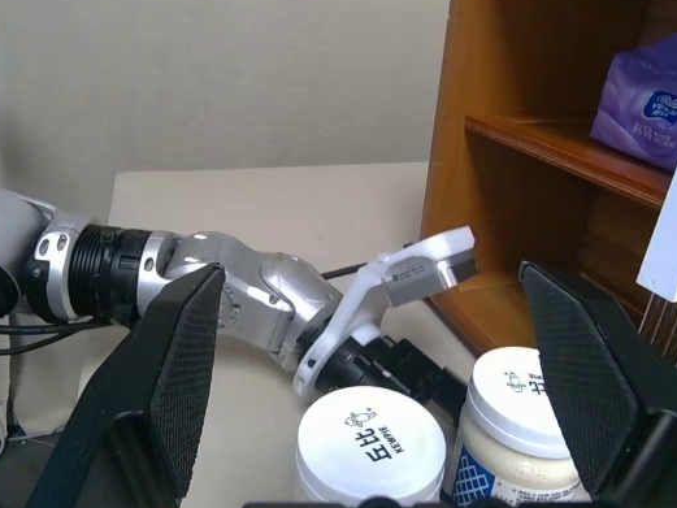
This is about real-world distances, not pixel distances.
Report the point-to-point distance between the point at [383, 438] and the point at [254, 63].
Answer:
approx. 82.5 centimeters
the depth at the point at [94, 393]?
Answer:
approx. 7.0 centimeters
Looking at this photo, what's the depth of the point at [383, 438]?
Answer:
approx. 18.2 centimeters
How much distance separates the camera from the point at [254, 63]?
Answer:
approx. 88.7 centimeters
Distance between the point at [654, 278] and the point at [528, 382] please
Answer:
approx. 6.4 centimeters
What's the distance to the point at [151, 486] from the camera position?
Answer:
approx. 7.4 centimeters
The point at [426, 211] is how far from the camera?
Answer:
approx. 40.5 centimeters
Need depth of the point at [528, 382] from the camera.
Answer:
approx. 20.7 centimeters
